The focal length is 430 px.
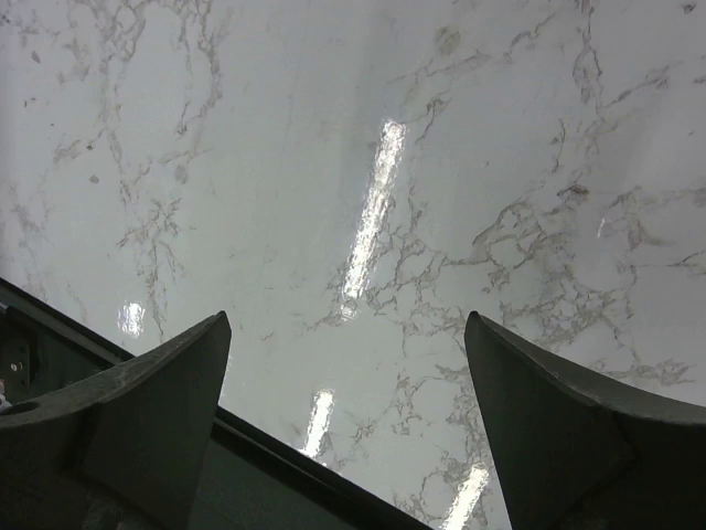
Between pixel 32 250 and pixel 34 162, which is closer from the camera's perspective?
pixel 34 162

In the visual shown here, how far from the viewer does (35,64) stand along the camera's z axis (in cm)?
33.7

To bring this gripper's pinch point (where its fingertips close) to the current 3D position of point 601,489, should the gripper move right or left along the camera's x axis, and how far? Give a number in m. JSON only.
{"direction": "right", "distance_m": 0.043}

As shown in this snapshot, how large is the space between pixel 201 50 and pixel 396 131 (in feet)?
0.462

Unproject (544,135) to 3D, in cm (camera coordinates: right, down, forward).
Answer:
(9.1, -6.2, 20.3)

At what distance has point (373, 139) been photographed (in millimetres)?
238

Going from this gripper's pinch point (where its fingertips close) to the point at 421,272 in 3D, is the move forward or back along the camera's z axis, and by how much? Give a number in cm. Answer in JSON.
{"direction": "forward", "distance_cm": 9.5}

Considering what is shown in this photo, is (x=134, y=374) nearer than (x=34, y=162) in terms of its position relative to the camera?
Yes

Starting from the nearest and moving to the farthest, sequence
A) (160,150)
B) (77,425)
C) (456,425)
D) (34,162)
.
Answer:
(77,425), (456,425), (160,150), (34,162)

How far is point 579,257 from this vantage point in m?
0.208

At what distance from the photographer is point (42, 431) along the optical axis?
61mm

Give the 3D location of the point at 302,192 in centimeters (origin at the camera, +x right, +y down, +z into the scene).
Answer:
(-2.9, -4.5, 26.4)

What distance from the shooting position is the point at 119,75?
303mm

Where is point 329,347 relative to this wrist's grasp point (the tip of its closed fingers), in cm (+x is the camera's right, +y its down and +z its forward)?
(-1.2, 3.2, 13.3)

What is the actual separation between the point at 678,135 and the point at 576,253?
0.064m

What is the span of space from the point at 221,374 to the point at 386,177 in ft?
0.472

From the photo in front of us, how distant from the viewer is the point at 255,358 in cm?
31.1

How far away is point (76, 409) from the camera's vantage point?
73 millimetres

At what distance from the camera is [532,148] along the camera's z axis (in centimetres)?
20.6

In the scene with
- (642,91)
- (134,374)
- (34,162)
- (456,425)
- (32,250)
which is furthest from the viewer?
(32,250)

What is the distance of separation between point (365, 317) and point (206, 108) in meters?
0.169

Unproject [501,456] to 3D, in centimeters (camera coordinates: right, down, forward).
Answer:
(4.1, 5.1, 11.5)

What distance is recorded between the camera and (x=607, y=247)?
0.202 m

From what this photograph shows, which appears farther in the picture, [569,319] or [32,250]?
[32,250]

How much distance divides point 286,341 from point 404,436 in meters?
0.099

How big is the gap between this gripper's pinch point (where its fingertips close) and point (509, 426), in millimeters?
61

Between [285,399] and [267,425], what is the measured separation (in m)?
0.032
